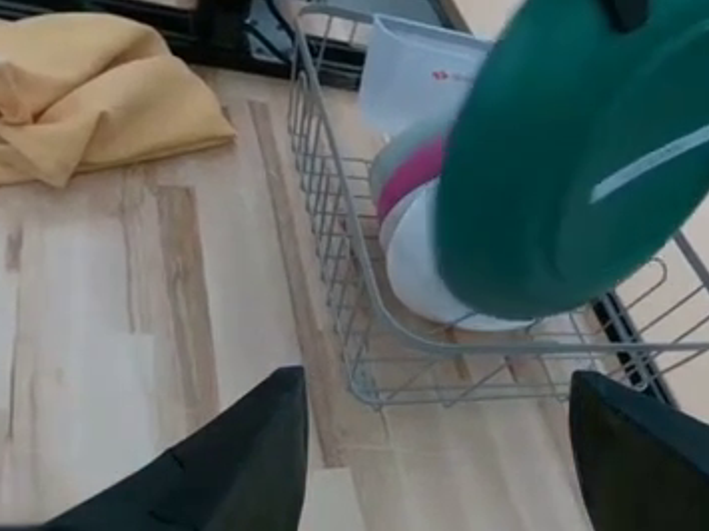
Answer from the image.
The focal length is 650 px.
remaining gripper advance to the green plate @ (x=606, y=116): 20.8 centimeters
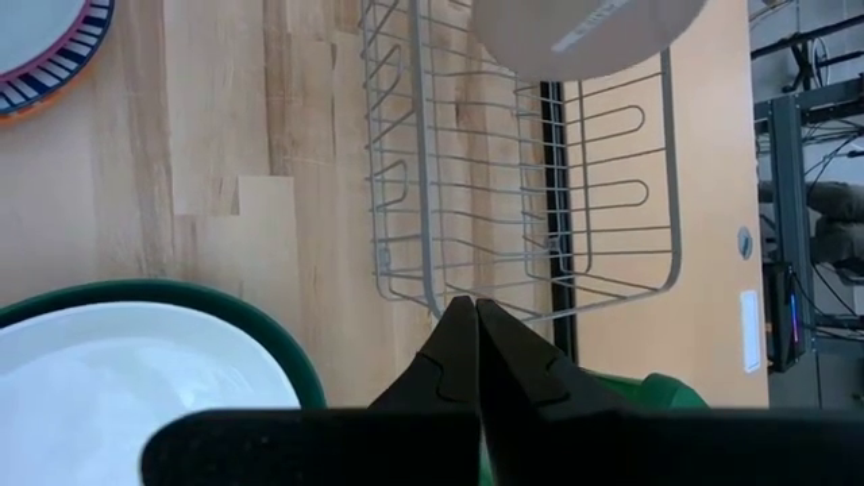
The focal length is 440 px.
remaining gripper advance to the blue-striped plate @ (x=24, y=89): 15.8 centimeters
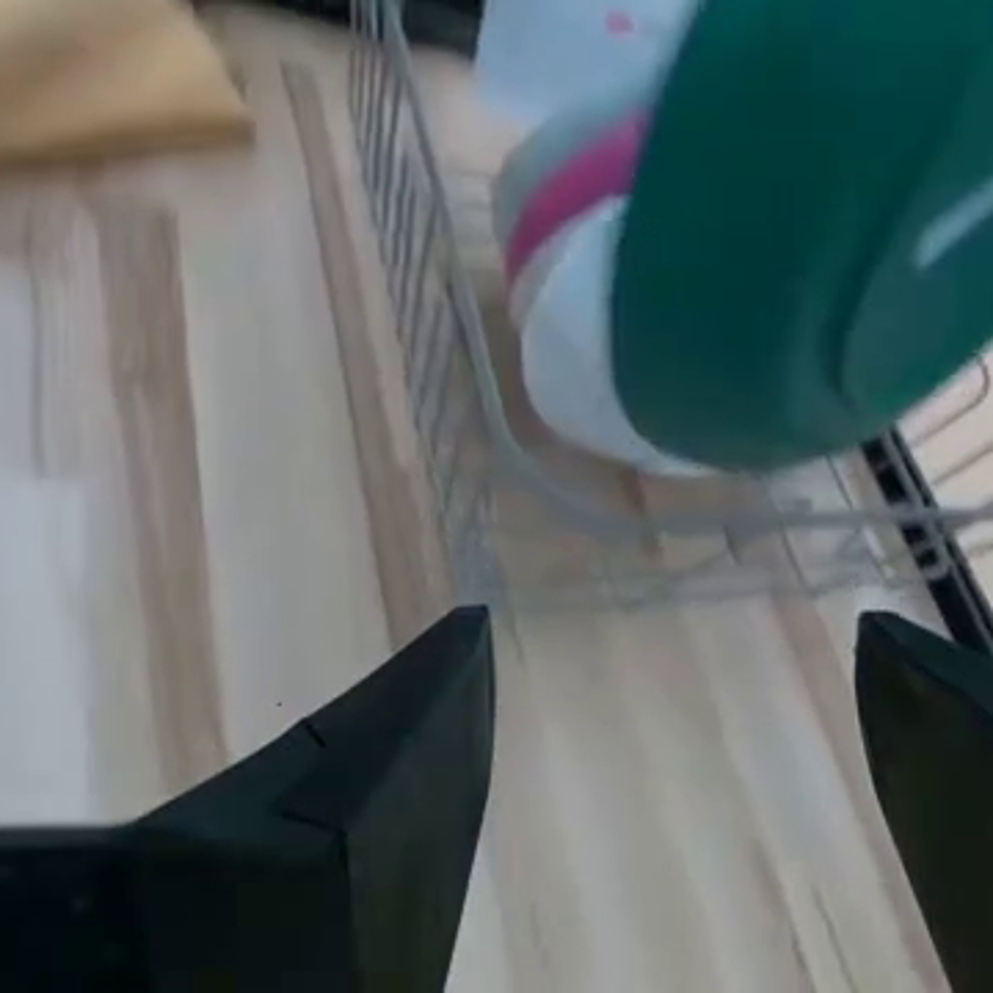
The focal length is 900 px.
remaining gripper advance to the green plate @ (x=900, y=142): 11.0 centimeters
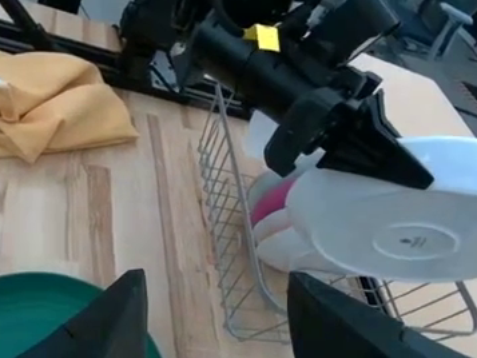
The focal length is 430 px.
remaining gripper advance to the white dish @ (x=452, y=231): 23.2 centimeters
